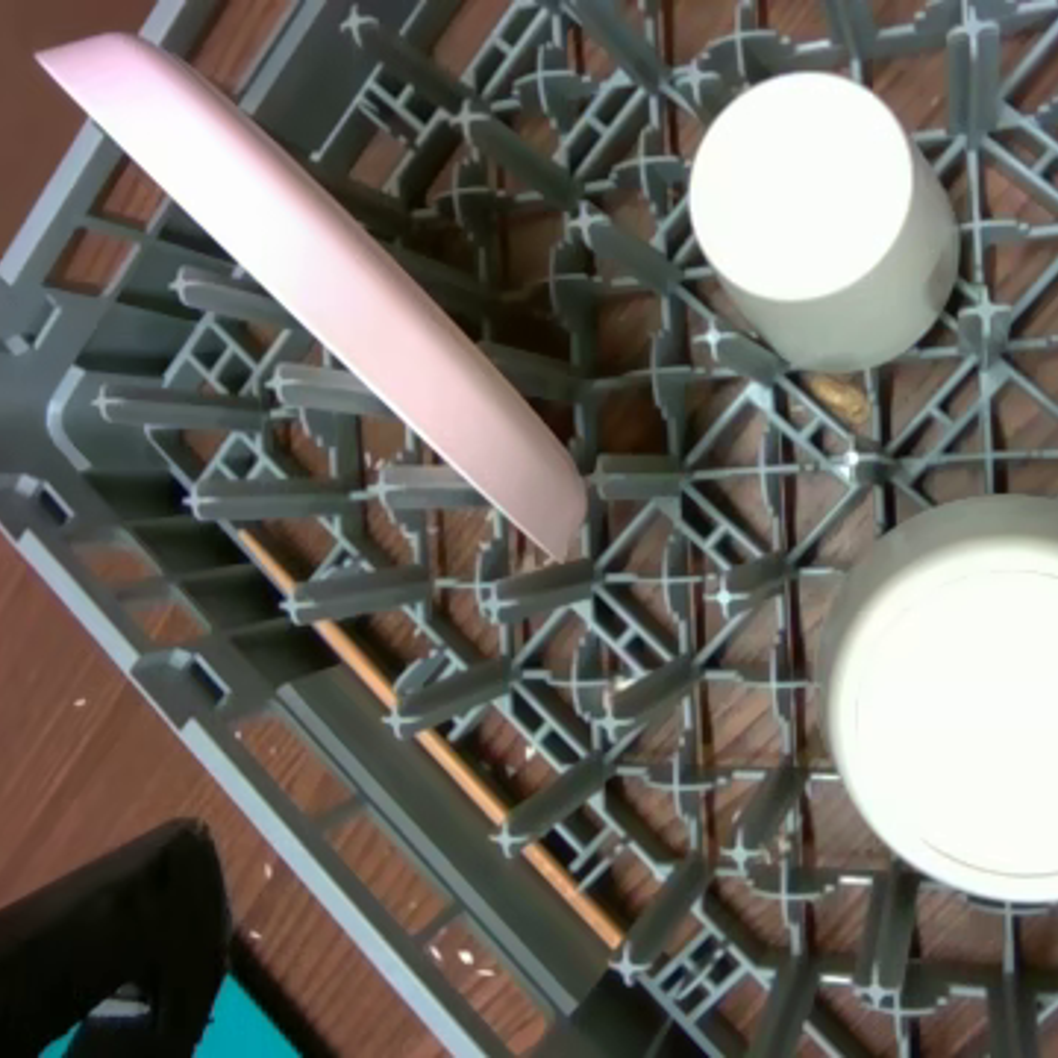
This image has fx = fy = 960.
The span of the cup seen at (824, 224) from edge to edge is 5.7 cm.
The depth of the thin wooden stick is 40.7 cm.
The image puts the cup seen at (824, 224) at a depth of 23.8 cm.
